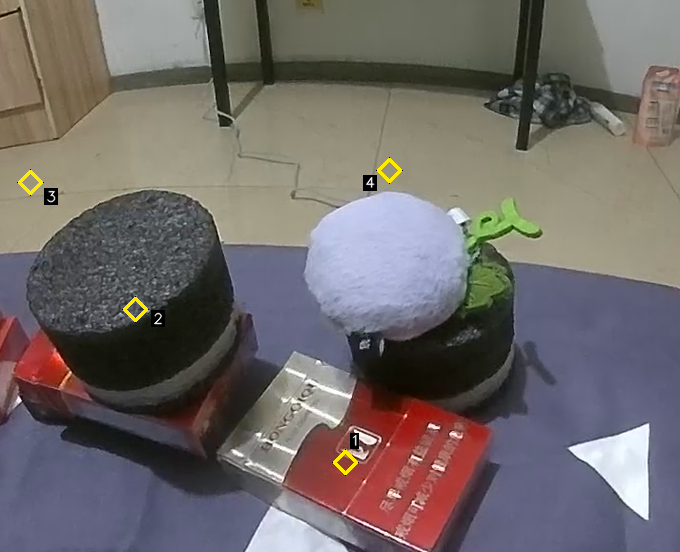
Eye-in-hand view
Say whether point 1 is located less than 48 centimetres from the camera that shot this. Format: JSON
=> {"result": true}
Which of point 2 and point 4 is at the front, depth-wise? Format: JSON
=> {"result": "point 2"}
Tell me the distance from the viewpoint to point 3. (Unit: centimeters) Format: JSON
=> {"result_cm": 147.7}
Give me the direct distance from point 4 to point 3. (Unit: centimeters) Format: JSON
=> {"result_cm": 95.8}
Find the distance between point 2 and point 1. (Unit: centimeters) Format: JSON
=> {"result_cm": 9.8}
